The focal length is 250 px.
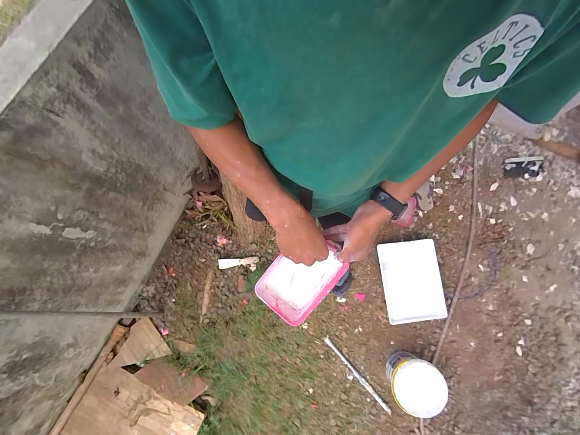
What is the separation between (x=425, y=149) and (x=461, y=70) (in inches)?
4.51

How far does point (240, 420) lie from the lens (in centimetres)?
114.3

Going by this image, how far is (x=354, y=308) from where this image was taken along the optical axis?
1248 mm

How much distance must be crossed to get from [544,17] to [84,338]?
4.938 ft

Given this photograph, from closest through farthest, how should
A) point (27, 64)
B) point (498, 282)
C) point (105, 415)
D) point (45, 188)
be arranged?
point (27, 64)
point (45, 188)
point (105, 415)
point (498, 282)

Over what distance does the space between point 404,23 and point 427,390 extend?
1.25m

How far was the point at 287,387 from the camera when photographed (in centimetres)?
117.2

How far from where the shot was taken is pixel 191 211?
1.32 meters

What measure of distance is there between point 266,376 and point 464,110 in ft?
4.24

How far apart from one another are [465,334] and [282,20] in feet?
5.01

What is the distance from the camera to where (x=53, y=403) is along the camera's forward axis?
104.4 centimetres

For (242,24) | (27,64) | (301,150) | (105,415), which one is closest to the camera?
(242,24)

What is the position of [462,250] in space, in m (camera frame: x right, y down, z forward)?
(0.886, 0.170, 1.287)

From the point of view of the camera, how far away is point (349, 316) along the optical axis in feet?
4.07

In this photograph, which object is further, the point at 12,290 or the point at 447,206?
the point at 447,206

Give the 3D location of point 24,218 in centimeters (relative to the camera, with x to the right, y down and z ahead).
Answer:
(-68.3, 0.3, 64.8)

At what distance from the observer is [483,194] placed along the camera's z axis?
1353mm

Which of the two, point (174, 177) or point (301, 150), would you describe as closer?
point (301, 150)

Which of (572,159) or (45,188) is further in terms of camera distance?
(572,159)

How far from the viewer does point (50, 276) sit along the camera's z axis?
792 millimetres

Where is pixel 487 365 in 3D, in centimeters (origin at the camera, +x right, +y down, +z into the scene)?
(94.7, 70.9, 120.5)

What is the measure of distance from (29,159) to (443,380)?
1.54m

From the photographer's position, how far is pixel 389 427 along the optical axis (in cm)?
114.0
